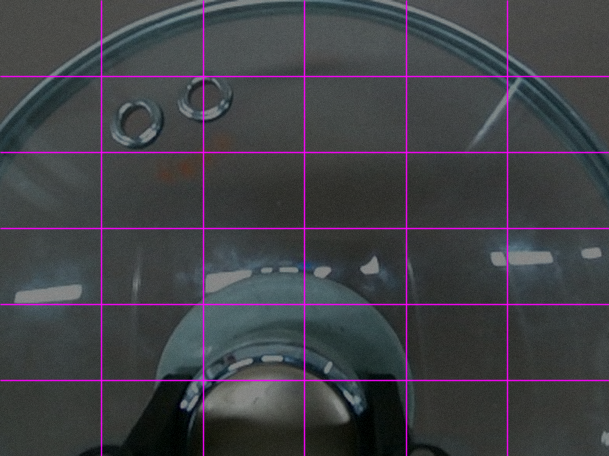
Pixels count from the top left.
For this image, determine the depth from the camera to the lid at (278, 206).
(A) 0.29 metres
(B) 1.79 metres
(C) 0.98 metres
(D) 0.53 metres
(A)
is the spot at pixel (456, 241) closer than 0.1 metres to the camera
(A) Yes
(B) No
(B)
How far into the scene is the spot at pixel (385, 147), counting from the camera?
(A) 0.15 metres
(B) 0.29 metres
(B)
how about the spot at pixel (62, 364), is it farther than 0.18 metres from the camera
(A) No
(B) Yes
(B)
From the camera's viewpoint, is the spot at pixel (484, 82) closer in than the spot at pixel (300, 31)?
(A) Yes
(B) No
(A)
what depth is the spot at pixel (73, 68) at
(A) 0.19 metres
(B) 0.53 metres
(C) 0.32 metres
(A)
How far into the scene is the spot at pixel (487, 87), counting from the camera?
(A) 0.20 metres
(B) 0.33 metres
(A)
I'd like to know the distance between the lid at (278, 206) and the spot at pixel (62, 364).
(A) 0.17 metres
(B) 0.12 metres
(B)
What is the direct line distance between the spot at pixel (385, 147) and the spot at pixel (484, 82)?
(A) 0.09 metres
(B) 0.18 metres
(A)
